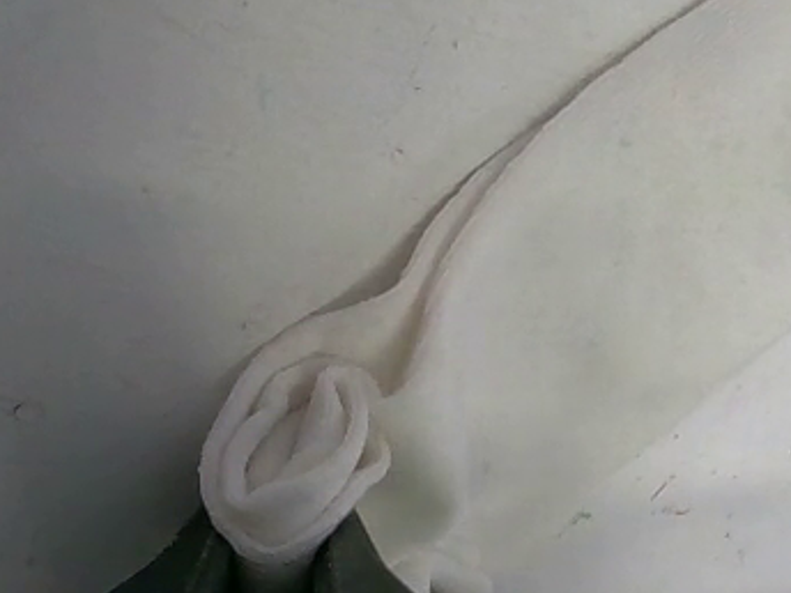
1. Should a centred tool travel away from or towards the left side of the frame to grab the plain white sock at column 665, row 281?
away from
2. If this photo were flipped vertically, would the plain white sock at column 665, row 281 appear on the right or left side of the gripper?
right
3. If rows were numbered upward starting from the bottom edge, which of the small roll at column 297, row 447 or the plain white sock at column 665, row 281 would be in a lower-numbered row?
the small roll
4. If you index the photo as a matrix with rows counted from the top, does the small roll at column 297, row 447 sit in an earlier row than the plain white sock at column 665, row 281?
no
